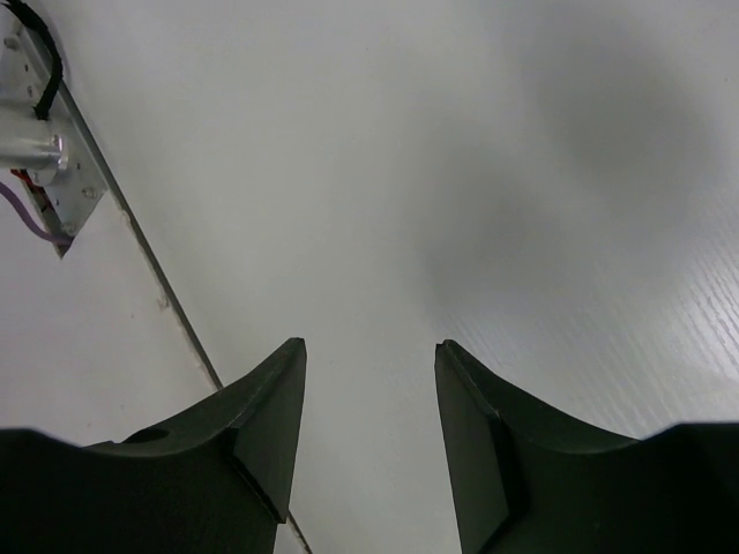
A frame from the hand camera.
(1) What distance separates the surface at x=397, y=256 from the surface at x=119, y=96, in millimetres?
Solution: 304 millimetres
(2) Checking: how far is the surface at x=624, y=164 from my camera right now, in millimetres?
Solution: 220 millimetres
(3) Could you check if the surface at x=397, y=264 is closer to the camera than 400 millimetres? (Y/N)
Solution: Y
